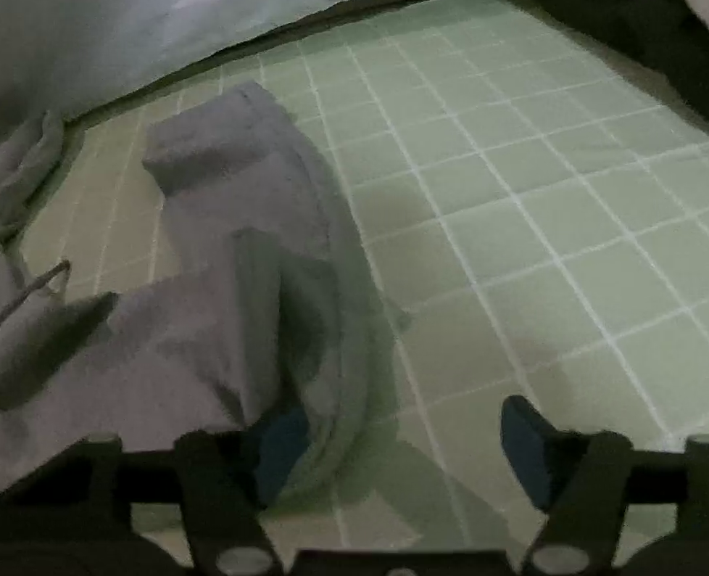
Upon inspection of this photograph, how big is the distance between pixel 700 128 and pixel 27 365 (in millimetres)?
391

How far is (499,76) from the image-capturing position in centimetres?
34.0

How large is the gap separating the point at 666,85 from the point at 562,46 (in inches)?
3.67

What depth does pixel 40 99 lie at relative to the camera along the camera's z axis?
1.400ft

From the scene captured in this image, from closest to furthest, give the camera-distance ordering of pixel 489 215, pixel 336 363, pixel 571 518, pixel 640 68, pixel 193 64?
pixel 571 518 → pixel 336 363 → pixel 489 215 → pixel 640 68 → pixel 193 64

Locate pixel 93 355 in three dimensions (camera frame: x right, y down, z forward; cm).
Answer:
(-12.5, 3.2, 23.5)

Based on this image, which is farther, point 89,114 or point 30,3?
point 89,114

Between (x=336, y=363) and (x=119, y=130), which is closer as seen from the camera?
(x=336, y=363)

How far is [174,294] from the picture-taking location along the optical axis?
9.64 inches

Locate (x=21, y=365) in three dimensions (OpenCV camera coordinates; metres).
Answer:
(-0.168, 0.039, 0.231)

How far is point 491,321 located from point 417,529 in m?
0.09

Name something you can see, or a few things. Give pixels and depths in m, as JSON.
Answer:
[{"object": "green checked sheet", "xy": [649, 241], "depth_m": 0.213}]

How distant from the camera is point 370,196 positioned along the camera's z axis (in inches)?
10.91

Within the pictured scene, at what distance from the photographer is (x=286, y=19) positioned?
1.377 feet

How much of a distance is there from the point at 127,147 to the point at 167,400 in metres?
0.27

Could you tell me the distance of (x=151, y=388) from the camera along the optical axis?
21.2 cm

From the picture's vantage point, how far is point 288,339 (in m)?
0.20

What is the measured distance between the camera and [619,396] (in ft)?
0.56
